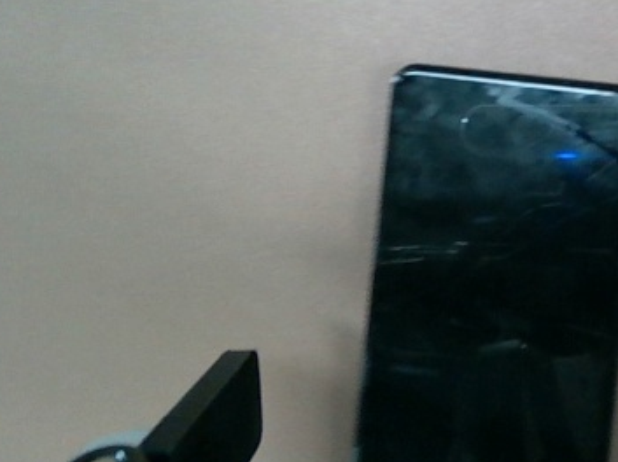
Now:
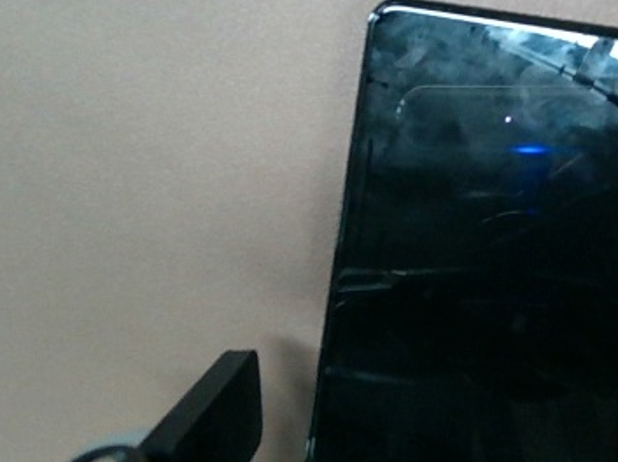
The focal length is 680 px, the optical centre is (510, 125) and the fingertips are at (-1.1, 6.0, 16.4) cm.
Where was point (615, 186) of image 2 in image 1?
[593, 209]
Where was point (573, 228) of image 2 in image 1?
[566, 243]
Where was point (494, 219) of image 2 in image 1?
[499, 238]
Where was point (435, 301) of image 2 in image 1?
[454, 305]
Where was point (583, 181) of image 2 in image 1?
[568, 205]
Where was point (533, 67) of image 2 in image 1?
[523, 116]
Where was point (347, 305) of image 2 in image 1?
[383, 310]
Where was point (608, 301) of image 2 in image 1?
[592, 303]
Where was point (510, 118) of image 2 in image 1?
[506, 158]
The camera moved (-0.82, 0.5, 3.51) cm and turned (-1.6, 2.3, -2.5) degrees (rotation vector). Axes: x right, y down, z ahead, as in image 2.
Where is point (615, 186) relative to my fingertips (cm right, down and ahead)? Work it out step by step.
In image 1: (593, 209)
Lens distortion: small
Without the rotation = (593, 209) rotated by (1.6, -2.3, 2.5) degrees = (562, 192)
Shift in x = 562 - 615 = -53 px
Pixels from centre = 562 - 510 = 52 px
Depth = (focal length · move right - pixels from centre · move ahead) / shift = (680 · (-0.82) - 52 · 3.51) / (-53) = (-557.6 - 182.52) / (-53) = -740.12 / (-53) = 14.0 cm
Right of the camera = (x - centre x) · depth / focal length = (615 - 510) · 14.0 / 680 = 2.2 cm
Down from the camera = (y - centre y) · depth / focal length = (186 - 125) · 14.0 / 680 = 1.3 cm
From the fingertips = (right, down, depth) - fingertips = (2.2, 1.3, 14.0) - (-1.1, 6.0, 16.4) = (3.3, -4.7, -2.4) cm
If I closed now, would that point be between the fingertips? no
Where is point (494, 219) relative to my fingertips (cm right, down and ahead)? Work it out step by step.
In image 1: (499, 238)
Lens distortion: small
Without the rotation = (499, 238) rotated by (1.6, -2.3, 2.5) degrees = (467, 218)
Shift in x = 467 - 494 = -27 px
Pixels from centre = 467 - 510 = -43 px
Depth = (focal length · move right - pixels from centre · move ahead) / shift = (680 · (-0.82) - (-43) · 3.51) / (-27) = (-557.6 - (-150.93)) / (-27) = -406.67 / (-27) = 15.1 cm
Right of the camera = (x - centre x) · depth / focal length = (494 - 510) · 15.1 / 680 = -0.4 cm
Down from the camera = (y - centre y) · depth / focal length = (219 - 125) · 15.1 / 680 = 2.1 cm
From the fingertips = (right, down, depth) - fingertips = (-0.4, 2.1, 15.1) - (-1.1, 6.0, 16.4) = (0.7, -3.9, -1.3) cm
If I closed now, would that point be between the fingertips? no
